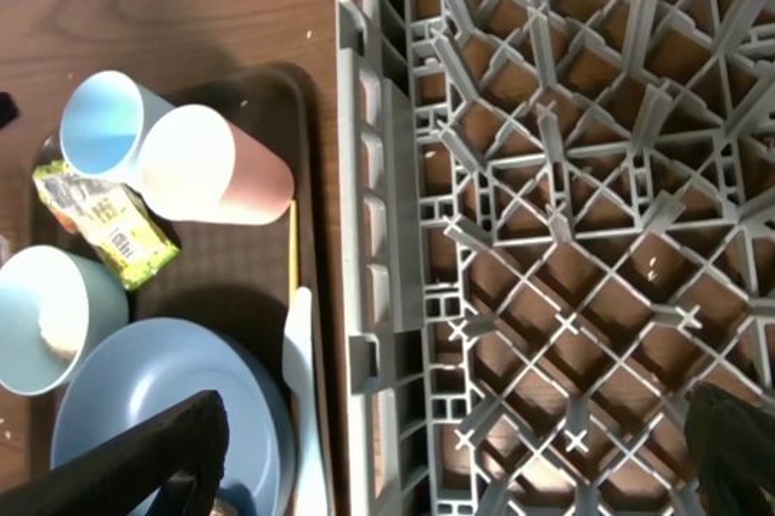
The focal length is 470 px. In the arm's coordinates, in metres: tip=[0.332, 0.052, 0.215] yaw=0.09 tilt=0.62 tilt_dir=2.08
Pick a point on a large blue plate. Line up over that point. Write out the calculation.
Large blue plate: at (161, 360)
Where the gripper would land: (543, 354)
Offset right in the image ≈ -0.303 m
Offset up in the image ≈ -0.016 m
Image right, in the arm's axes = (cos(yaw), sin(yaw)) = (cos(0.09), sin(0.09)) = (0.996, 0.090)
Image up, in the arm's axes = (-sin(yaw), cos(yaw)) = (-0.090, 0.996)
Move = offset right × image right + offset up × image up = -0.303 × (0.996, 0.090) + (-0.016) × (-0.090, 0.996) = (-0.300, -0.043) m
Goal = tip + move = (0.332, 0.052) + (-0.300, -0.043) = (0.032, 0.009) m
Distance to move = √((-0.300)² + (-0.043)²) = 0.303 m
Lined up before the move (within 0.02 m)? 0.303 ≥ 0.02, so no
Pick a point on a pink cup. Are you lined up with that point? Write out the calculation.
Pink cup: at (215, 179)
Where the gripper would land: (543, 354)
Offset right in the image ≈ -0.205 m
Offset up in the image ≈ 0.110 m
Image right, in the arm's axes = (cos(yaw), sin(yaw)) = (cos(0.09), sin(0.09)) = (0.996, 0.090)
Image up, in the arm's axes = (-sin(yaw), cos(yaw)) = (-0.090, 0.996)
Move = offset right × image right + offset up × image up = -0.205 × (0.996, 0.090) + 0.110 × (-0.090, 0.996) = (-0.214, 0.091) m
Goal = tip + move = (0.332, 0.052) + (-0.214, 0.091) = (0.118, 0.143) m
Distance to move = √((-0.214)² + 0.091²) = 0.233 m
Lined up (within 0.02 m)? 0.233 ≥ 0.02, so no
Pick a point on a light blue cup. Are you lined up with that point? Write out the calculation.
Light blue cup: at (114, 109)
Where the gripper would land: (543, 354)
Offset right in the image ≈ -0.307 m
Offset up in the image ≈ 0.172 m
Image right, in the arm's axes = (cos(yaw), sin(yaw)) = (cos(0.09), sin(0.09)) = (0.996, 0.090)
Image up, in the arm's axes = (-sin(yaw), cos(yaw)) = (-0.090, 0.996)
Move = offset right × image right + offset up × image up = -0.307 × (0.996, 0.090) + 0.172 × (-0.090, 0.996) = (-0.321, 0.144) m
Goal = tip + move = (0.332, 0.052) + (-0.321, 0.144) = (0.011, 0.196) m
Distance to move = √((-0.321)² + 0.144²) = 0.352 m
Lined up (within 0.02 m)? 0.352 ≥ 0.02, so no
